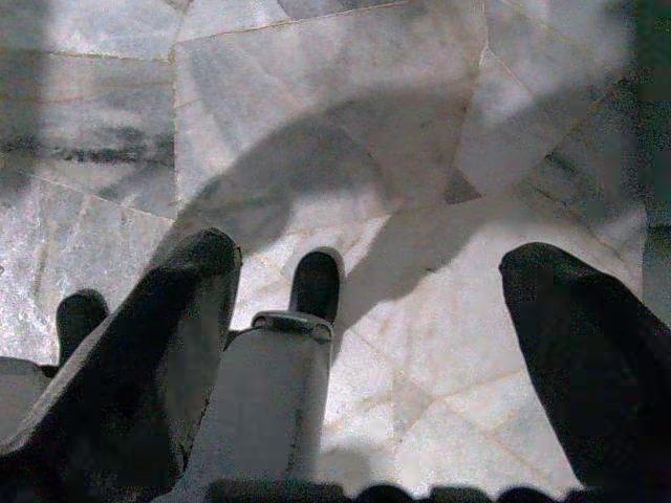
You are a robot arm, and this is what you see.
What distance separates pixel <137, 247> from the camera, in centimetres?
63.2
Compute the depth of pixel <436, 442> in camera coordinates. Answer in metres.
0.642
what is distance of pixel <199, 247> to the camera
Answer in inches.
3.5
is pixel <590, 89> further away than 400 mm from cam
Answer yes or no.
Yes
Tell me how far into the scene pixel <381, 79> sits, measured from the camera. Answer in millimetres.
637
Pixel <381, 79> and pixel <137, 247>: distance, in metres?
0.446
